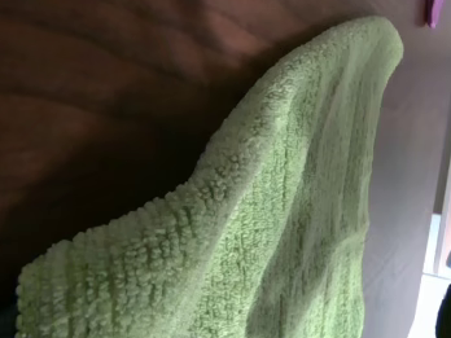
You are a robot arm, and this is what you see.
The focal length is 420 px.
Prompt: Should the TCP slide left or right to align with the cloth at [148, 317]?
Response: left

